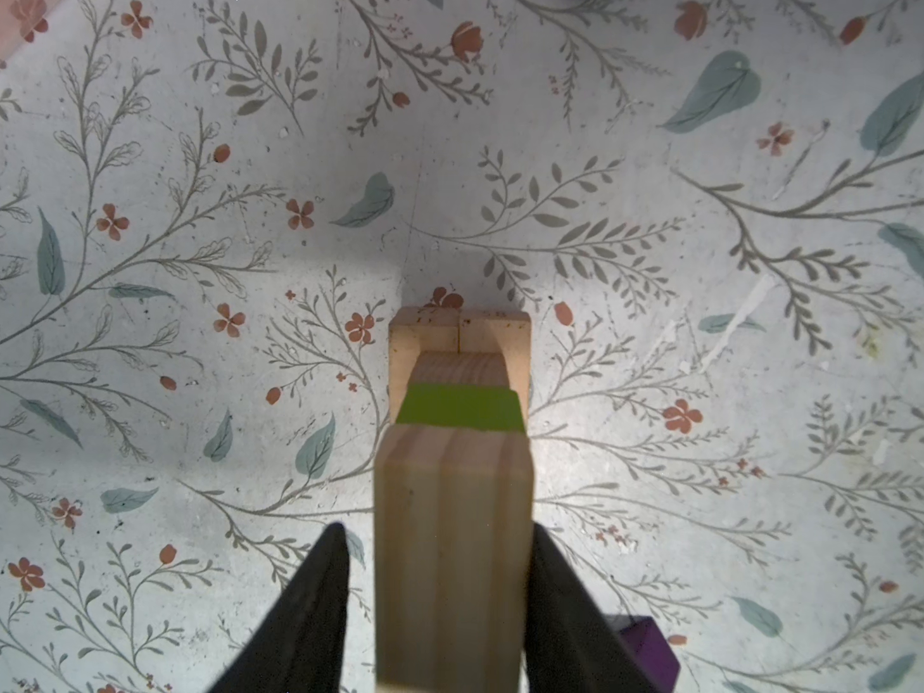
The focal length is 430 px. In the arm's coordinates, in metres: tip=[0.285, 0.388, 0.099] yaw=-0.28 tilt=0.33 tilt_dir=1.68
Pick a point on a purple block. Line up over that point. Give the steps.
Purple block: pixel (641, 636)
Spot straight below the gripper: (430, 547)
Gap right in the image: about 0.082 m
Gap up in the image: about -0.100 m
Image right, in the arm's axes = (cos(yaw), sin(yaw)) = (cos(-0.28), sin(-0.28)) = (0.961, -0.276)
Image up, in the arm's axes = (-sin(yaw), cos(yaw)) = (0.276, 0.961)
Move = gap right * image right + gap up * image up = 0.082 * (0.961, -0.276) + (-0.100) * (0.276, 0.961) = (0.051, -0.119) m
Goal = tip + move = (0.285, 0.388) + (0.051, -0.119) = (0.336, 0.269) m
Length of the move = sqrt(0.051^2 + (-0.119)^2) = 0.129 m
Lined up already (within 0.02 m)? 0.129 >= 0.02, so no
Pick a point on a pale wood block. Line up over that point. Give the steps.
Pale wood block: pixel (451, 477)
Spot straight below the gripper: (430, 547)
Gap right in the image: about 0.005 m
Gap up in the image: about 0.024 m
Image right, in the arm's axes = (cos(yaw), sin(yaw)) = (cos(-0.28), sin(-0.28)) = (0.961, -0.276)
Image up, in the arm's axes = (-sin(yaw), cos(yaw)) = (0.276, 0.961)
Move = gap right * image right + gap up * image up = 0.005 * (0.961, -0.276) + 0.024 * (0.276, 0.961) = (0.011, 0.022) m
Goal = tip + move = (0.285, 0.388) + (0.011, 0.022) = (0.296, 0.410) m
Length of the move = sqrt(0.011^2 + 0.022^2) = 0.025 m
Lined up already (within 0.02 m)? 0.025 >= 0.02, so no
